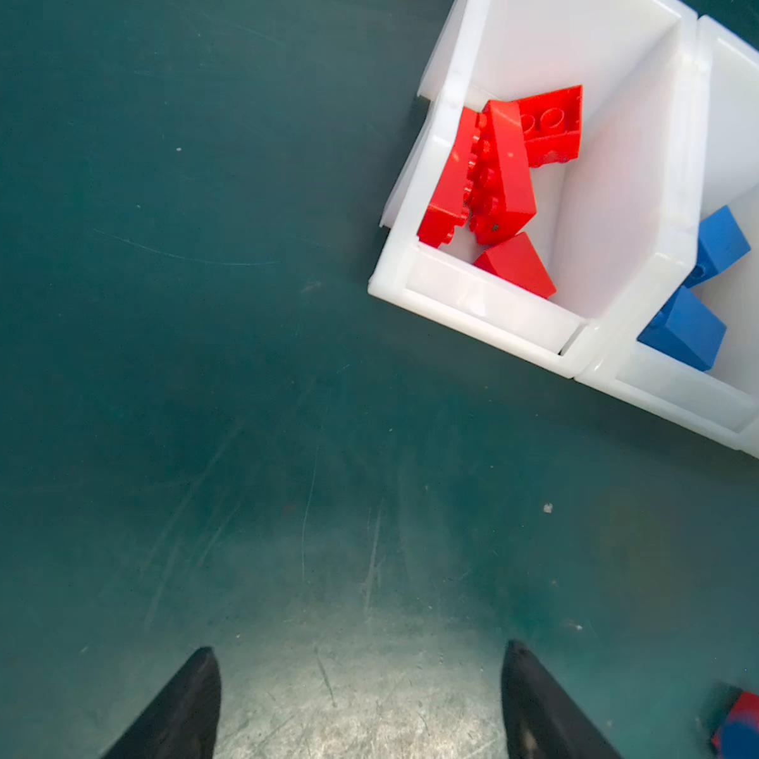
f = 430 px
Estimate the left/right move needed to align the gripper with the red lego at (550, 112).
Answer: right 11.4 cm
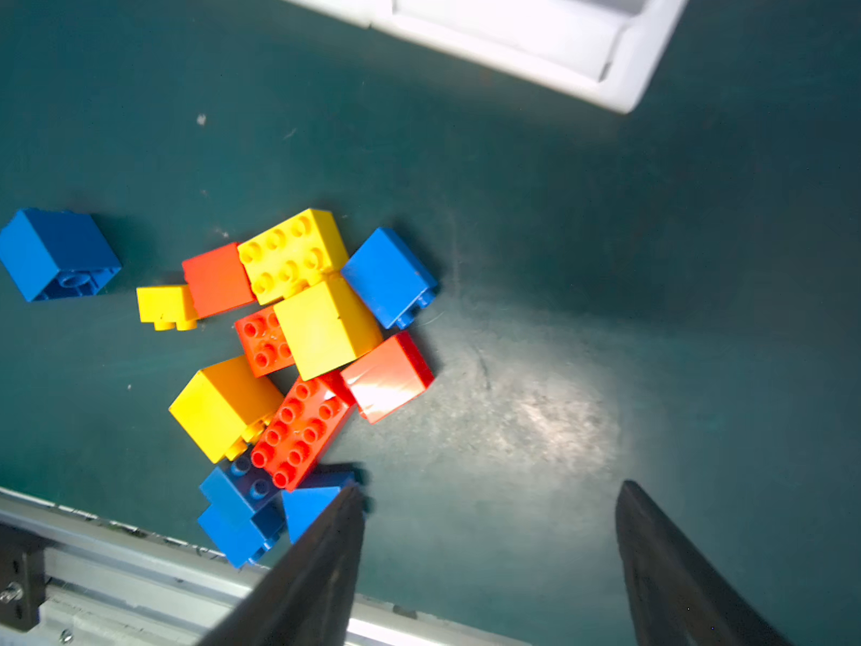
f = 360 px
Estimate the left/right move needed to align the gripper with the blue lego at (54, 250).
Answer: left 24.1 cm
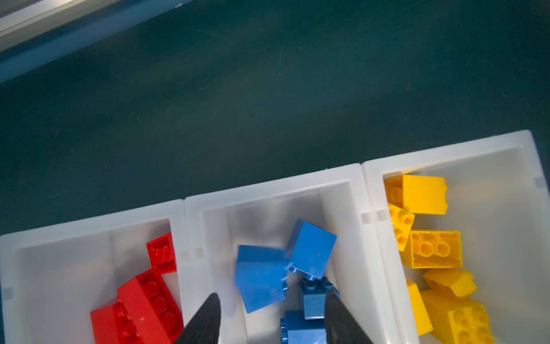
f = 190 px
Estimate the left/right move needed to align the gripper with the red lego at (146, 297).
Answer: left 10.9 cm
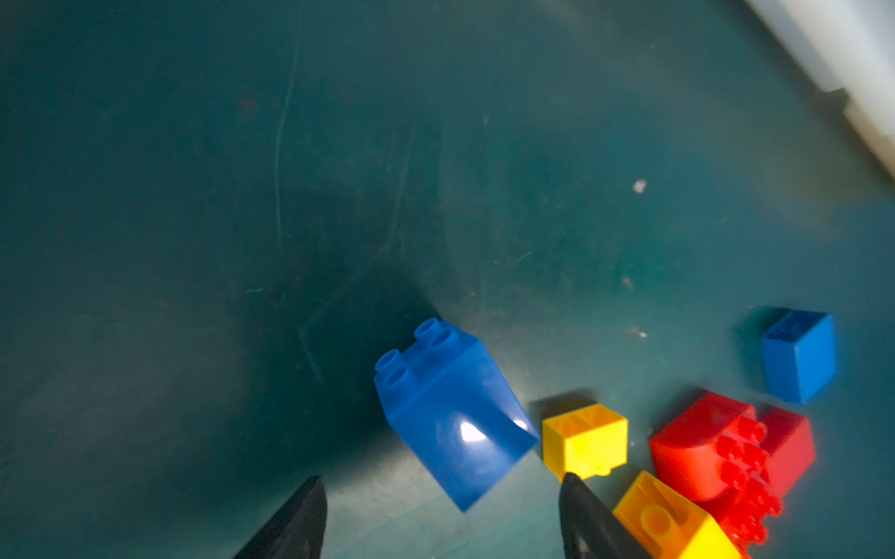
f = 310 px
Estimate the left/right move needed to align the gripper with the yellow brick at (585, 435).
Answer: right 5.6 cm
